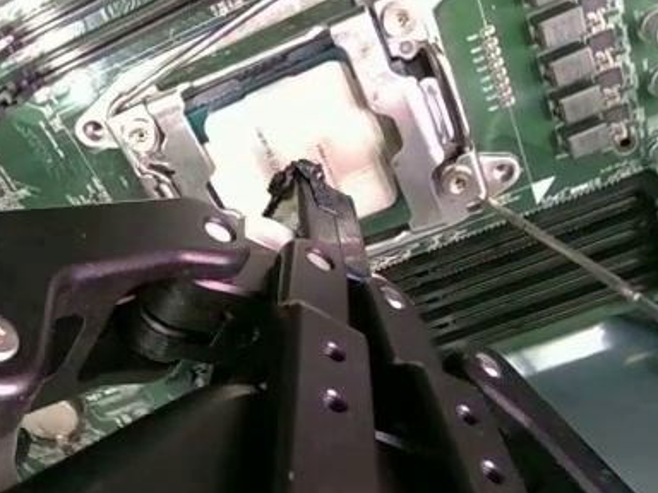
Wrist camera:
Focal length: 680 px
Tell me how far into the scene point x=415, y=317 sits, measured from the camera. Roughly is fine.
Answer:
5in.
Tell me how far into the scene point x=64, y=281 sits, measured from the camera. Roughly is fine.
Answer:
3in.
Tell me how far into the scene point x=93, y=314 sits, measured from the camera. Roughly is fine.
Answer:
4in.
